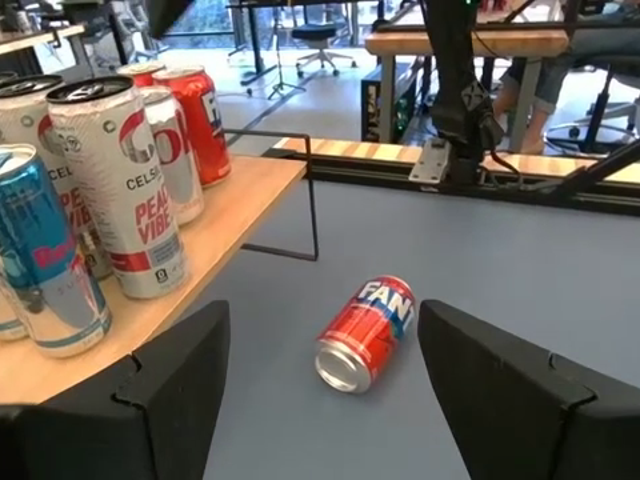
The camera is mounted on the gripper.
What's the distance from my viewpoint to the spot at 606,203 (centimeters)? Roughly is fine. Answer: 63 cm from the camera.
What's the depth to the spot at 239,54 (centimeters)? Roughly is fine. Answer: About 426 cm.
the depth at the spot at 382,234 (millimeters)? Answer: I'd estimate 628 mm.
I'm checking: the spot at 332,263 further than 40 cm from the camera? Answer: yes
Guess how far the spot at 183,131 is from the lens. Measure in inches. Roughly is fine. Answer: That's 14 in.
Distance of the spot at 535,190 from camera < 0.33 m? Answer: no
